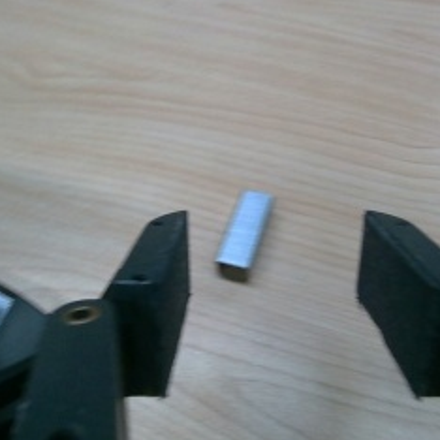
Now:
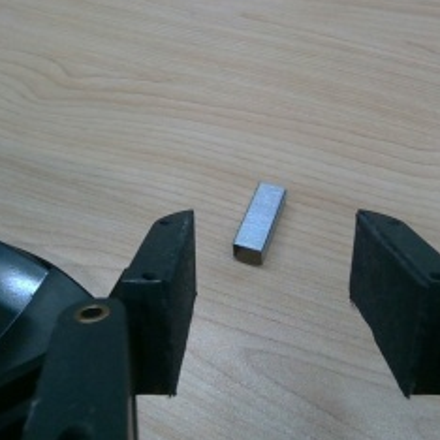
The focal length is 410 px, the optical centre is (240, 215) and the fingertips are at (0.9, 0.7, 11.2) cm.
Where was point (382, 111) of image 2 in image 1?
[372, 107]
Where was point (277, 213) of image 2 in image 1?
[263, 223]
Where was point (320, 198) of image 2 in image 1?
[310, 204]
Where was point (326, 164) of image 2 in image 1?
[315, 166]
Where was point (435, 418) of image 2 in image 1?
out of view
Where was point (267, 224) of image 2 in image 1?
[253, 236]
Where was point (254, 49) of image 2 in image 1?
[234, 42]
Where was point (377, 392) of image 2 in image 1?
[377, 421]
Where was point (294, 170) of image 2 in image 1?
[280, 174]
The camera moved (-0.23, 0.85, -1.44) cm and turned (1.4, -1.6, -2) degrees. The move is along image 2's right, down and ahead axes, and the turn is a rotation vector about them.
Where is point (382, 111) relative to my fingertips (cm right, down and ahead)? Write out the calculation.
In image 1: (372, 107)
Lens distortion: small, but there's too little parallax to triangulate reliably
Depth by eye ≈ 22.1 cm
Right of the camera = (x - centre x) * depth / focal length = (382 - 240) * 22.1 / 410 = 7.7 cm
Down from the camera = (y - centre y) * depth / focal length = (111 - 215) * 22.1 / 410 = -5.6 cm
Offset = (right, down, depth) - fingertips = (7.7, -5.6, 22.1) - (0.9, 0.7, 11.2) = (6.8, -6.3, 10.9) cm
If I closed now, would that point be between the fingertips? no
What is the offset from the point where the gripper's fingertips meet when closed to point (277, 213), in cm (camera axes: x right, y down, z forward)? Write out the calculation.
In image 1: (263, 223)
Lens distortion: small
Without the rotation = (263, 223) rotated by (-1.4, 1.6, 2) degrees = (274, 234)
Disparity in y = 234 - 213 = 21 px
Pixels from centre = 234 - 215 = 19 px
Depth = (focal length * move down - pixels from centre * move ahead) / disparity = (410 * 0.85 - 19 * (-1.44)) / 21 = (348.5 - (-27.36)) / 21 = 375.86 / 21 = 17.9 cm
Right of the camera = (x - centre x) * depth / focal length = (277 - 240) * 17.9 / 410 = 1.6 cm
Down from the camera = (y - centre y) * depth / focal length = (213 - 215) * 17.9 / 410 = -0.1 cm
Offset = (right, down, depth) - fingertips = (1.6, -0.1, 17.9) - (0.9, 0.7, 11.2) = (0.7, -0.8, 6.7) cm
If I closed now, would that point be between the fingertips? no
